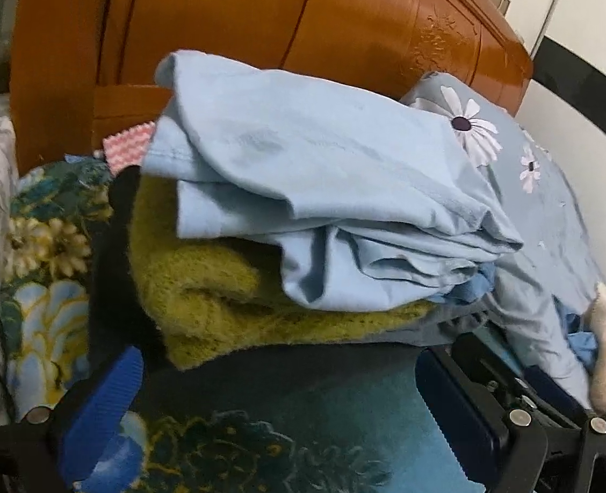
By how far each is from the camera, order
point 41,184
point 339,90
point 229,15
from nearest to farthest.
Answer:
point 339,90
point 41,184
point 229,15

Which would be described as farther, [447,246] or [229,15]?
[229,15]

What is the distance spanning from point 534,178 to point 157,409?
41.00 inches

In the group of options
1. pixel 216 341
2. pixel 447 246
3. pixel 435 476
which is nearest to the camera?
pixel 216 341

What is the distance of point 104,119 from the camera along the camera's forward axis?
38.8 cm

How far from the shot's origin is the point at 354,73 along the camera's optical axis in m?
0.642

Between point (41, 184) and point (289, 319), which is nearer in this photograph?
point (289, 319)

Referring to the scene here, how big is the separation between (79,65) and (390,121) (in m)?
0.394

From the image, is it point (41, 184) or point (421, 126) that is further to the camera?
point (41, 184)

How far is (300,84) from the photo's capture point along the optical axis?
0.650 ft

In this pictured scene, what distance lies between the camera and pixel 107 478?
0.165m

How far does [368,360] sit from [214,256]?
11.22 inches

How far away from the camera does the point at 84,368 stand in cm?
21.6

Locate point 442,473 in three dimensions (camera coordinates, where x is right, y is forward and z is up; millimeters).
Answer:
(156, 269, -240)

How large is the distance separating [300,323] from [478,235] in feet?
0.409

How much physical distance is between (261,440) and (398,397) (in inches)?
6.51

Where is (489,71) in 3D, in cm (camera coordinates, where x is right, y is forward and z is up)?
(67.8, 92.2, 61.6)

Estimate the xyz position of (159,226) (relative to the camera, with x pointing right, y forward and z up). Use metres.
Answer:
(-0.058, 0.125, 0.008)

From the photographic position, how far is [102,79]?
358 mm

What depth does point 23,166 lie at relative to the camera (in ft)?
1.074

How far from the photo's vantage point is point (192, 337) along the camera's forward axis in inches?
5.31

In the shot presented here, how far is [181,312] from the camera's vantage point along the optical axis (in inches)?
4.70

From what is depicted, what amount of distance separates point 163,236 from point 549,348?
613mm
